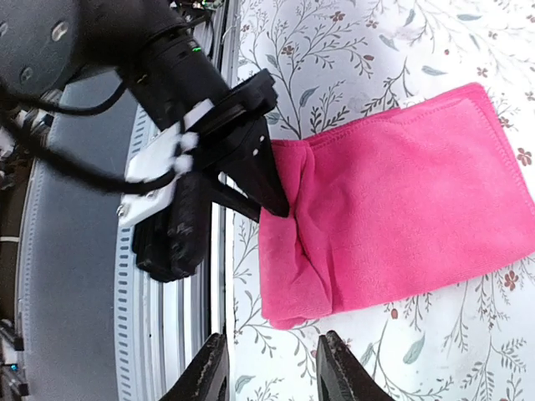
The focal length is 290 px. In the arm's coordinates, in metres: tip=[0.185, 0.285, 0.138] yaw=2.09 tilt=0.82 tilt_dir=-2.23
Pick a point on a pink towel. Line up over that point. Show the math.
Pink towel: pixel (411, 202)
Where the gripper would land: (331, 311)
Offset right in the picture ≈ 0.066 m
Offset up in the picture ≈ 0.076 m
Picture right, in the arm's axes = (cos(yaw), sin(yaw)) = (cos(2.09), sin(2.09)) = (-0.496, 0.868)
Picture up, in the arm's axes = (-sin(yaw), cos(yaw)) = (-0.868, -0.496)
Move = offset right × picture right + offset up × picture up = 0.066 × (-0.496, 0.868) + 0.076 × (-0.868, -0.496) = (-0.099, 0.020) m
New position = tip + move = (0.185, 0.285) + (-0.099, 0.020) = (0.086, 0.305) m
Length of the move = √((-0.099)² + 0.020²) = 0.101 m
Lined up to begin with (within 0.02 m)? 0.101 ≥ 0.02, so no
